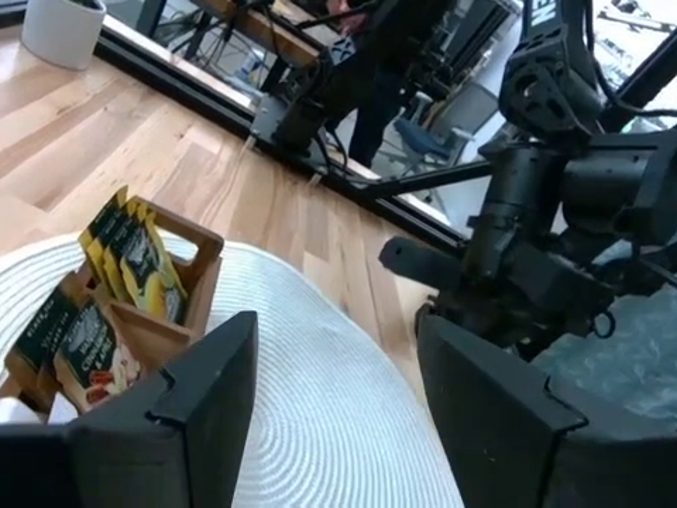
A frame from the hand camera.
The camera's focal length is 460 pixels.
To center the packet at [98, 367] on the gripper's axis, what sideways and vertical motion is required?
0.110 meters to the left, 0.069 meters down.
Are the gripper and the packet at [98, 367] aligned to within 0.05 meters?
No.
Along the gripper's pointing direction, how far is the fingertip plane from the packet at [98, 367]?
0.090 meters.
